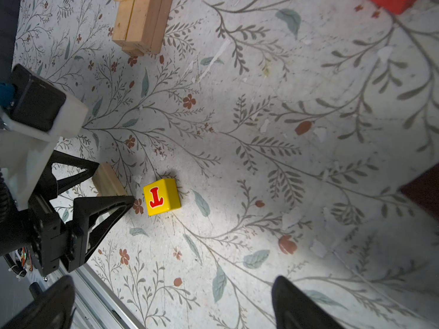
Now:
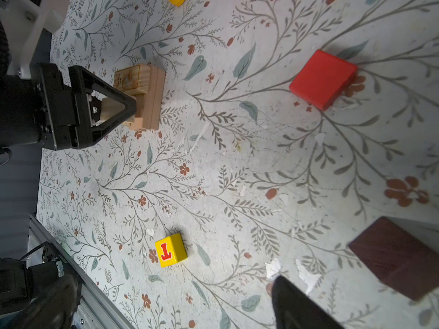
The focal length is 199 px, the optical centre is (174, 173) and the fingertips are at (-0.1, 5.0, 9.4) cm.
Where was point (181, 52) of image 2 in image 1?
out of view
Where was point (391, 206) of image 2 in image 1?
out of view
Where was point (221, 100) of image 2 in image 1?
[251, 9]
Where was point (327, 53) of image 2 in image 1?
out of view
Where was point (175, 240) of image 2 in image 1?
[170, 184]
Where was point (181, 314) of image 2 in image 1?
[166, 271]
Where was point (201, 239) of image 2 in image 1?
[201, 186]
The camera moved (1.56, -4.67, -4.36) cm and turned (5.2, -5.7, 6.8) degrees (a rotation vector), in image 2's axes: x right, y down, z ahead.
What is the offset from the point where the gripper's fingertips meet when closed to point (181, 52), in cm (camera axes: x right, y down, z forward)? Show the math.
In image 1: out of view, so can't triangulate
Depth by eye ≈ 25.4 cm
Right of the camera ≈ 0.9 cm
Down from the camera ≈ -14.4 cm
Offset = (right, down, depth) - fingertips = (0.9, -14.4, 25.4) - (-0.1, 5.0, 9.4) = (1.0, -19.4, 16.0) cm
Between the fingers? no
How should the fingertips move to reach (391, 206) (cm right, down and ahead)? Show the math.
In image 1: out of view, so can't triangulate
Depth by eye ≈ 13.1 cm
Right of the camera = (x - centre x) * depth / focal length = (391 - 174) * 13.1 / 199 = 14.3 cm
Down from the camera = (y - centre y) * depth / focal length = (206 - 173) * 13.1 / 199 = 2.2 cm
Offset = (right, down, depth) - fingertips = (14.3, 2.2, 13.1) - (-0.1, 5.0, 9.4) = (14.4, -2.8, 3.7) cm
Between the fingers? no
